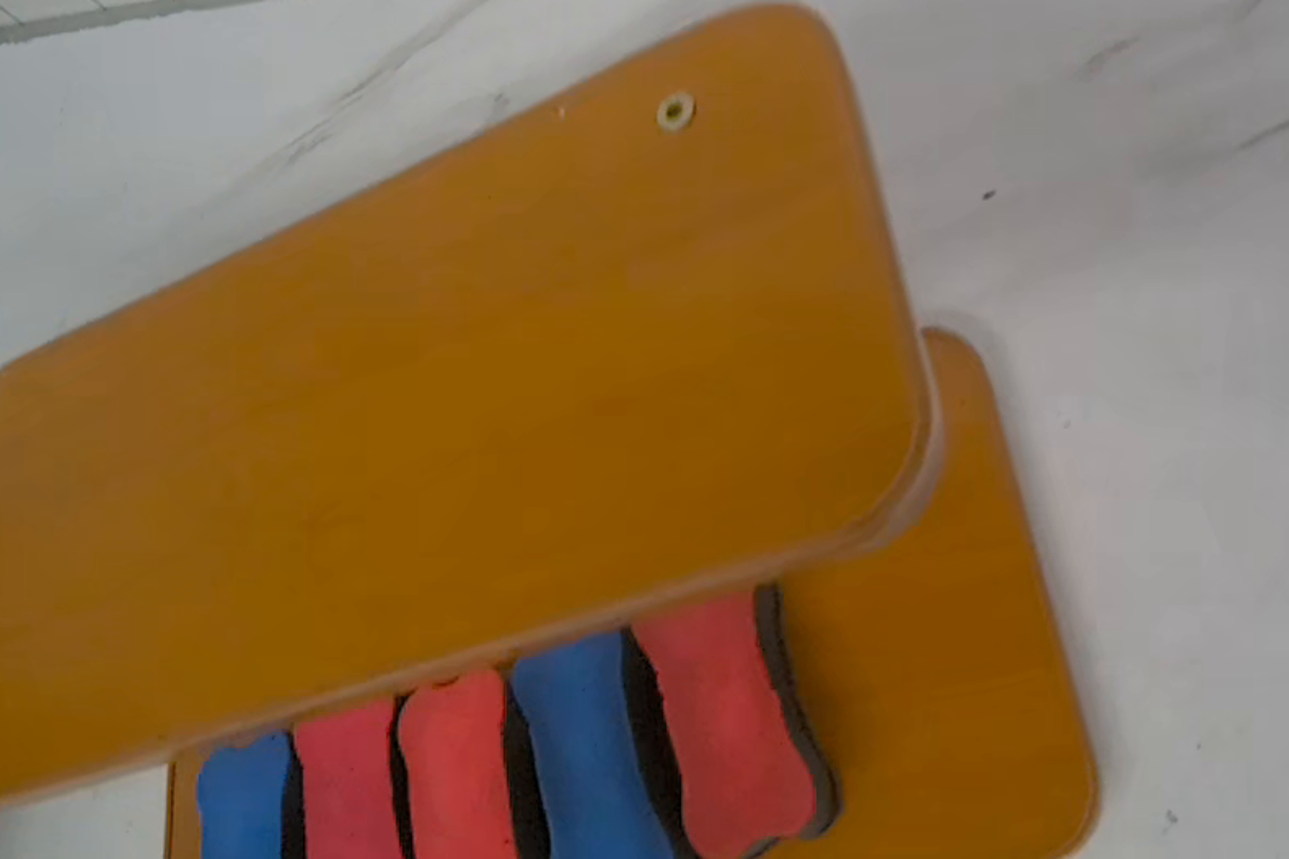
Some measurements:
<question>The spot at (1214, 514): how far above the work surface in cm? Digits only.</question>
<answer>0.0</answer>
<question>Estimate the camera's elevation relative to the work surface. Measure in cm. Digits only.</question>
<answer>29.2</answer>
